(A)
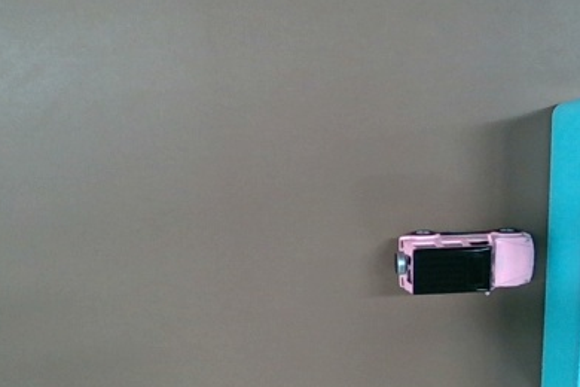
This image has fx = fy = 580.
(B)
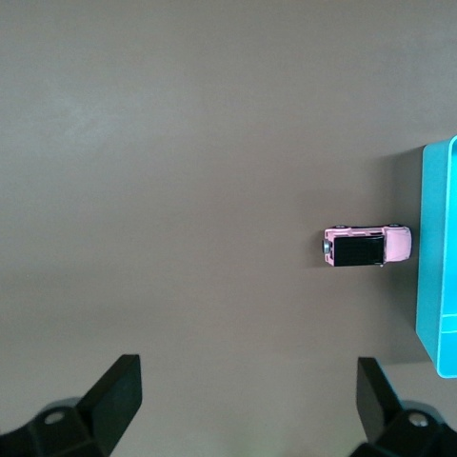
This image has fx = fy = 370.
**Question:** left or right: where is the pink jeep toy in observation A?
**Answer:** right

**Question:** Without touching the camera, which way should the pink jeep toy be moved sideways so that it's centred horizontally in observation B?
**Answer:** left

